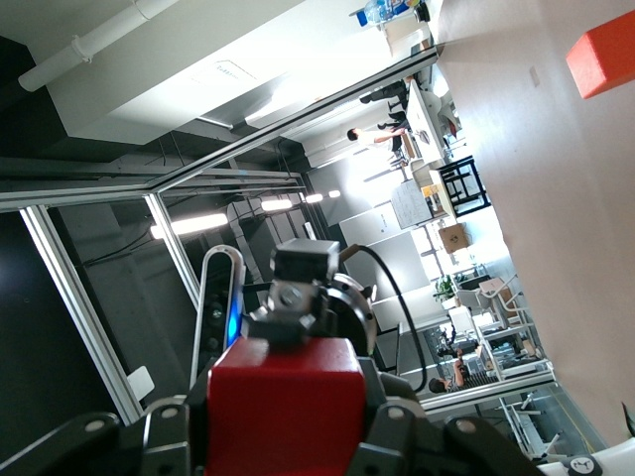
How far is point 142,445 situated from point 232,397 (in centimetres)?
2.8

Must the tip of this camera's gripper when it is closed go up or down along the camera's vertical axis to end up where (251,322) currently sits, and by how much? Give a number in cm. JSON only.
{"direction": "up", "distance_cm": 2.7}

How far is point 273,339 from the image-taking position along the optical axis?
150mm

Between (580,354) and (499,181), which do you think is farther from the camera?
(499,181)

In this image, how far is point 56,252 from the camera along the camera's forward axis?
41.66 inches

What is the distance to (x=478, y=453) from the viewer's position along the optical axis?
96 mm

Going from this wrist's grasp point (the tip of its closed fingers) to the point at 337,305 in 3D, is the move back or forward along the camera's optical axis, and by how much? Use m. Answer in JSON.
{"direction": "forward", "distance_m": 0.058}

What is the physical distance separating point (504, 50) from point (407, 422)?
75.5 centimetres

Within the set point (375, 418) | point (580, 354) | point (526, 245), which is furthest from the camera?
point (526, 245)

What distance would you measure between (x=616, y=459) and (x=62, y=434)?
921mm

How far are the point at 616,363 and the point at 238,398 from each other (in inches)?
32.99

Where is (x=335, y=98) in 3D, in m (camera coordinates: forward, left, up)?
(1.299, -0.054, 0.478)

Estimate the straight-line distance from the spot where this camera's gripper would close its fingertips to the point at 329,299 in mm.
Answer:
64

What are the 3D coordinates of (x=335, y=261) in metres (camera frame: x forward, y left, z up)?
(0.173, -0.007, -0.010)

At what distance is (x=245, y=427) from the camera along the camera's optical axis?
0.392 feet

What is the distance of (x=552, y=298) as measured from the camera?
3.199 ft

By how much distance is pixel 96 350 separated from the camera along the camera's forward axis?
1.04 m

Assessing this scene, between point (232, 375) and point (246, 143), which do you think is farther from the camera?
point (246, 143)

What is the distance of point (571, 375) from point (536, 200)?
0.60m

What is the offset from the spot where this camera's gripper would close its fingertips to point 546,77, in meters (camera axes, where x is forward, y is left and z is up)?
(0.396, -0.344, 0.298)

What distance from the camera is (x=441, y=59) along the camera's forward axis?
1.24 m

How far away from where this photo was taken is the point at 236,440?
0.12m

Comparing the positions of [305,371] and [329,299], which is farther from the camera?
[329,299]

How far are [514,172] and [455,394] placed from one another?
95.6 centimetres

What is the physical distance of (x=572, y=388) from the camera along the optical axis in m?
1.12

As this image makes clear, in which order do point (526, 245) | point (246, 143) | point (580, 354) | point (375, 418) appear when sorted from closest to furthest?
point (375, 418) → point (580, 354) → point (526, 245) → point (246, 143)

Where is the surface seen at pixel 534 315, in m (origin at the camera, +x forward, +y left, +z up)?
(1.278, -0.718, -0.256)
